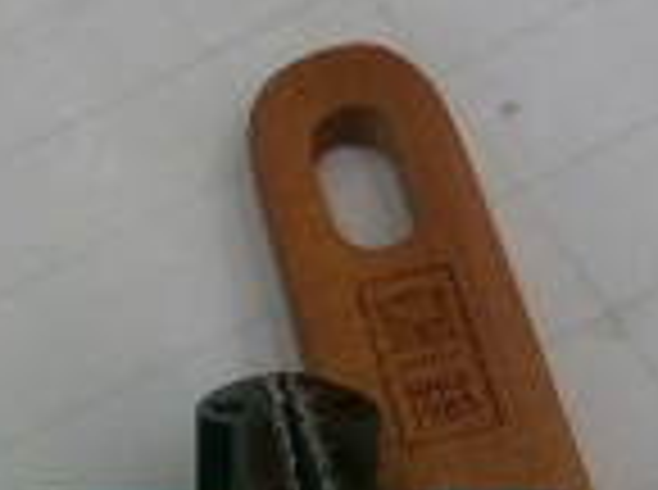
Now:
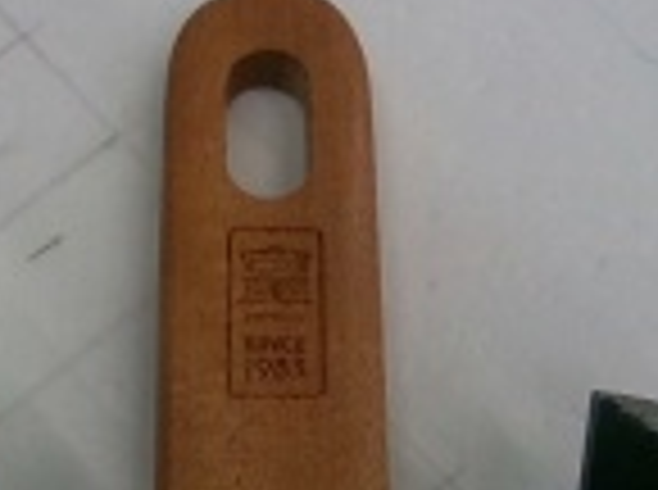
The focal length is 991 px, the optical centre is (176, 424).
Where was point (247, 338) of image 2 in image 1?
moved
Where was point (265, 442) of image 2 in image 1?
moved
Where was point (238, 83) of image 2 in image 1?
moved
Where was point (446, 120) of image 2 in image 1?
out of view
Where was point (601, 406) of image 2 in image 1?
on the gripper
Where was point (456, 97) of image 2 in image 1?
out of view
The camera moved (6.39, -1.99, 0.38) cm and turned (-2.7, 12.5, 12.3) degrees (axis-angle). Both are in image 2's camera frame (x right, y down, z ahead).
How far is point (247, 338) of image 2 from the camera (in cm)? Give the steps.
Same point in image 1: it moved, so can't triangulate
Depth ~ 10.7 cm
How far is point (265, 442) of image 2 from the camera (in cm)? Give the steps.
Same point in image 1: it moved, so can't triangulate
Depth ~ 10.3 cm
